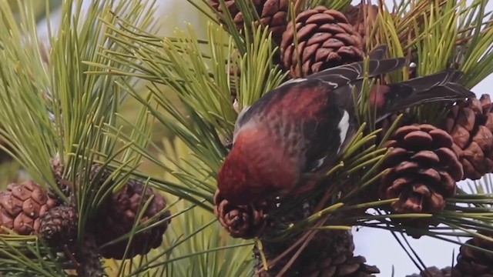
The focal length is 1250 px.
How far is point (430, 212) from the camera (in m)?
0.665
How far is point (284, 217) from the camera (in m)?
0.694
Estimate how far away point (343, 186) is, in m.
0.686
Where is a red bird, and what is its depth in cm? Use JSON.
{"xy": [315, 126], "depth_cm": 69.5}
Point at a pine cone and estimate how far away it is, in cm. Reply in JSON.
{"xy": [420, 169], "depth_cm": 66.1}
